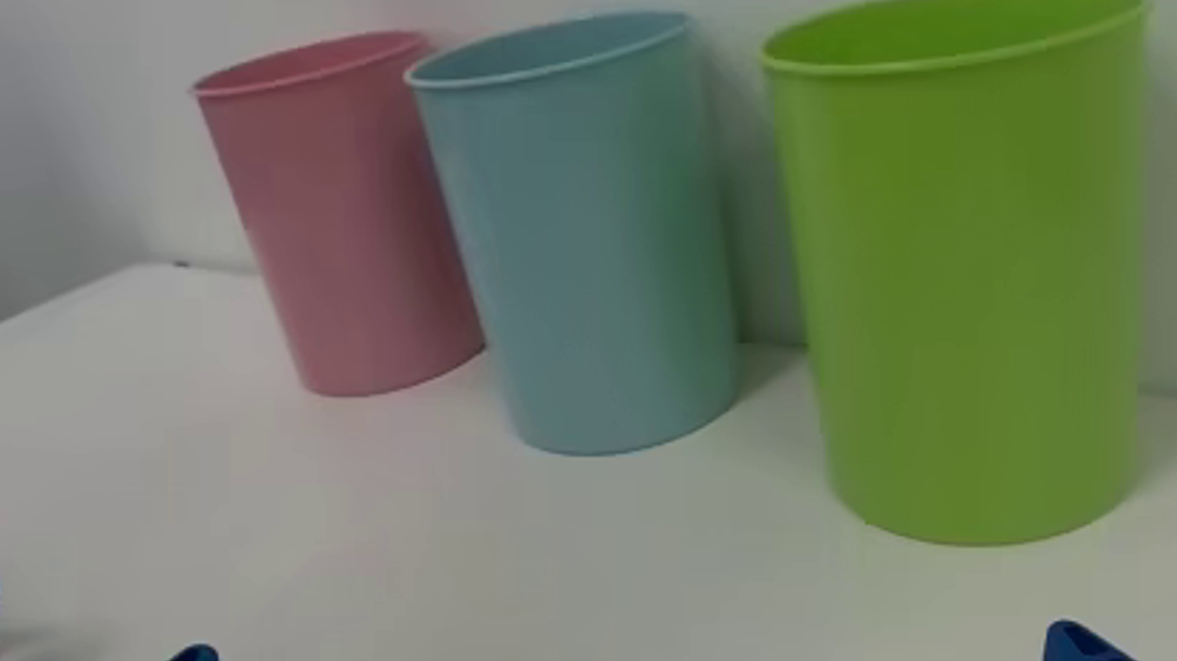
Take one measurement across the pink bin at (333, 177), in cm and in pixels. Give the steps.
Physical size ≈ 25.8 cm
Edges: (305, 45), (417, 382)
Apparent size = √((417 - 305)² + (382 - 45)²) = 355 px
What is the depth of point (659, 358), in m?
0.607
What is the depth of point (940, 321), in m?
0.440
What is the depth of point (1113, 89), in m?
0.400
